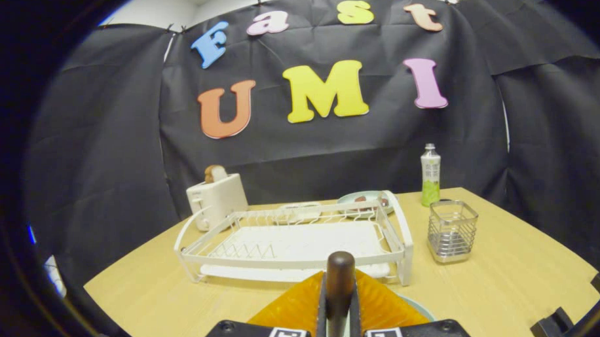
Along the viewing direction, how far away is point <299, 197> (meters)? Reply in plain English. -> Relative to the camera, point <299, 197> sits at a depth of 0.941 m.
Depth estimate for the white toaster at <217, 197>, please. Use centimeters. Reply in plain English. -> The white toaster at <217, 197> lies at roughly 61.5 cm from the camera.
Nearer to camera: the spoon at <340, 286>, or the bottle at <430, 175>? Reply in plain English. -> When the spoon at <340, 286> and the bottle at <430, 175> are compared by distance to the camera, the closer is the spoon.
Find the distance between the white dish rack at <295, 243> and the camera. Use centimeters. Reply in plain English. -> The white dish rack at <295, 243> lies at roughly 45.3 cm from the camera.
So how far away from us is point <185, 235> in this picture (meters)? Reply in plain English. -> Along the camera's viewing axis, point <185, 235> is 0.616 m out.
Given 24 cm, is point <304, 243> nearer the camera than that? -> no
